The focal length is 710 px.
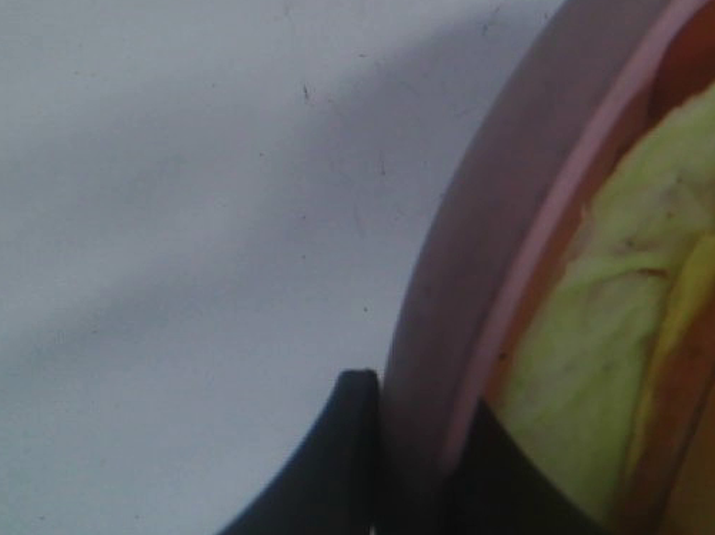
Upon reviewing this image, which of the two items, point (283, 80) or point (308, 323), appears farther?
point (308, 323)

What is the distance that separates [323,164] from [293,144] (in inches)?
0.56

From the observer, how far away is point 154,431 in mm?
267

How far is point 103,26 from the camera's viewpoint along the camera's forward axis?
0.219 meters

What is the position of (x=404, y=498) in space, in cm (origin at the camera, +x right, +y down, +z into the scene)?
(0.6, 2.9, 9.2)

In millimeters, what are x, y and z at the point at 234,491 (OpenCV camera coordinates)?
(-48, 88, 291)

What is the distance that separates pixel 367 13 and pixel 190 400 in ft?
0.511

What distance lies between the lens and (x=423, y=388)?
3.49 inches

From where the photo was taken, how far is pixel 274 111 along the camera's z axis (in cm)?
25.1

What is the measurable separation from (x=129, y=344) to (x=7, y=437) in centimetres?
4.6

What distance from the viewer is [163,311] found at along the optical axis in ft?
0.835

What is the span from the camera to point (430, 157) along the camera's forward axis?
0.944 ft

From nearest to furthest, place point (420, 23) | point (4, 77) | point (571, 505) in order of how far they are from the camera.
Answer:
point (571, 505), point (4, 77), point (420, 23)

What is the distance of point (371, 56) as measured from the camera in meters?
0.262

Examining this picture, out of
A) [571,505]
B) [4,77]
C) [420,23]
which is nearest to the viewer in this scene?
[571,505]

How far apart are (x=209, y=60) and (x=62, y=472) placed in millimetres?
149

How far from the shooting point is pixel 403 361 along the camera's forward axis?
0.092 metres

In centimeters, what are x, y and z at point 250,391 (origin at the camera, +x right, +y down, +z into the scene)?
(-4.1, 4.8, 28.1)

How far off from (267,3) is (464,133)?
0.097 metres

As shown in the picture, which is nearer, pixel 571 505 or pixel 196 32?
pixel 571 505

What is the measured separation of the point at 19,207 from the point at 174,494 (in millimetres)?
122

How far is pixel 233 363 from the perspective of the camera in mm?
274

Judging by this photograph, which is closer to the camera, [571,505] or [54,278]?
[571,505]
